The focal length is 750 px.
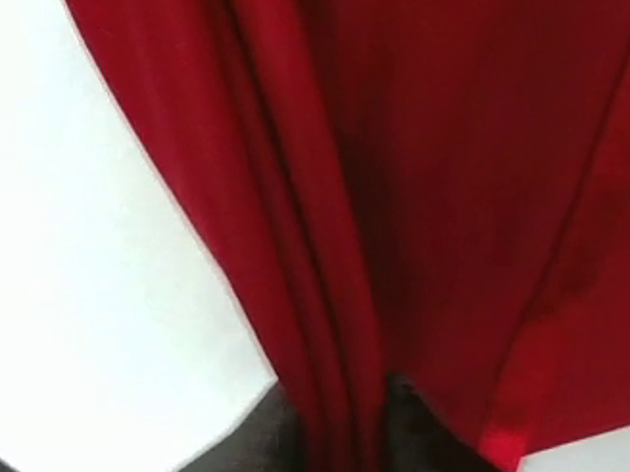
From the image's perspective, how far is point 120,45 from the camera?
131 mm

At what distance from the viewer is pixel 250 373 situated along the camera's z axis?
16.0cm

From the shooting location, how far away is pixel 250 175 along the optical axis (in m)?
0.13

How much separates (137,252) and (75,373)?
0.116ft

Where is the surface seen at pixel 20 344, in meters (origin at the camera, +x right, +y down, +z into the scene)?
(-0.065, 0.024, 0.168)

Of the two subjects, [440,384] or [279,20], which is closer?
[279,20]

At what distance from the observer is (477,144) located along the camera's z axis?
126 mm

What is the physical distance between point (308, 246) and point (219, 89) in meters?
0.03

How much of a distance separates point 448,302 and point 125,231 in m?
0.07

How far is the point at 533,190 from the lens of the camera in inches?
4.97

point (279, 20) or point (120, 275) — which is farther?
point (120, 275)

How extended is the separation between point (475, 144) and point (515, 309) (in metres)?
0.03

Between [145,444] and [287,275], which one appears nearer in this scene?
[287,275]

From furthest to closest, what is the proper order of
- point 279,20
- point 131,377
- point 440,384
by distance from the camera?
point 131,377 > point 440,384 > point 279,20

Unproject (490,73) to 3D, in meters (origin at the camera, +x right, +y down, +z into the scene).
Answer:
(0.028, -0.026, 0.122)

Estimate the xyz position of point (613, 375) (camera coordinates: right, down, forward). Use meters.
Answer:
(0.056, 0.026, 0.136)

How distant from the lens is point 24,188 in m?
0.15

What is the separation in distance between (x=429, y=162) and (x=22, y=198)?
0.269ft

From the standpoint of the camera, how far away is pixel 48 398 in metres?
0.17

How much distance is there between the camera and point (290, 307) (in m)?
0.13

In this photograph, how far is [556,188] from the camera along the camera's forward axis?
125mm

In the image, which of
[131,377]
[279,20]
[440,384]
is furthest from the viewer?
[131,377]
